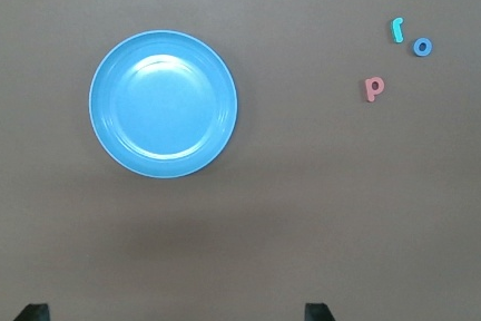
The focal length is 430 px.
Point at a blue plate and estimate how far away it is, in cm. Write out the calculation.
Position in the image: (162, 95)
Endpoints: (89, 104), (236, 104)
Size in the image = 236 − 89 = 147 px
Physical size ≈ 19.7 cm
Depth = focal length × physical size / size in the image = 430 × 19.7 / 147 = 57.6 cm
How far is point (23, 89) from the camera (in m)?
0.594
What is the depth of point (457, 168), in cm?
62.7
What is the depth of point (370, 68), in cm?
59.9
